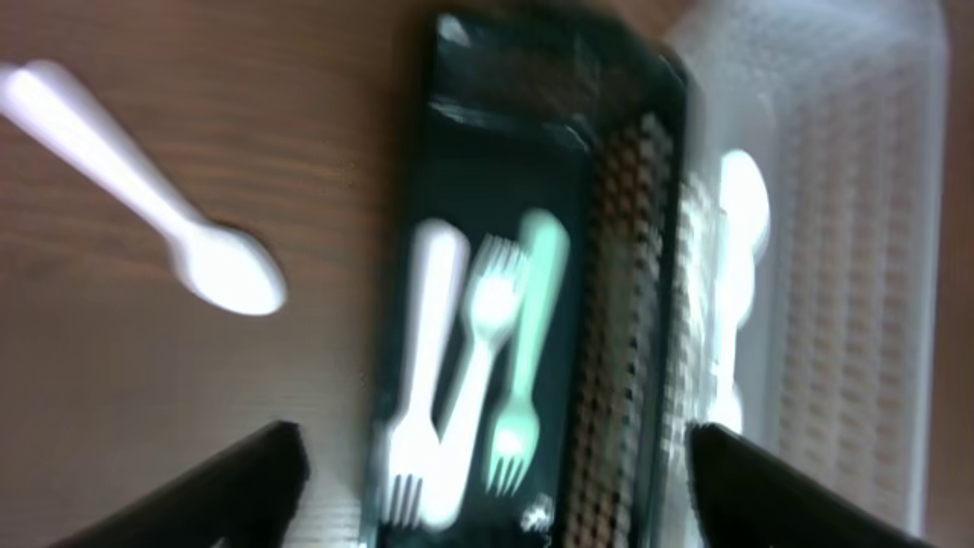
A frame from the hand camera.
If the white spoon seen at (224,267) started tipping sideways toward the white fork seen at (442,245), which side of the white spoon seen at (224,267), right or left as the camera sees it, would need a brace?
right
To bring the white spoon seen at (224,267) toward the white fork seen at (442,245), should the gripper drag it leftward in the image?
no
